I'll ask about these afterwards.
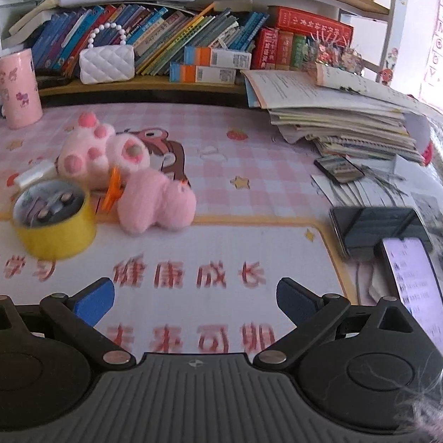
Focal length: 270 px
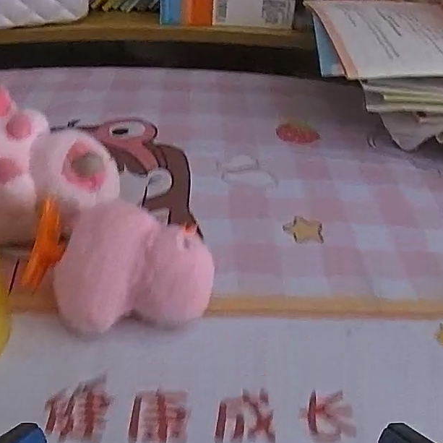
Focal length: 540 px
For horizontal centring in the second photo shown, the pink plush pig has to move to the right.
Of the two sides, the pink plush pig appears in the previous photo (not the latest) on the left.
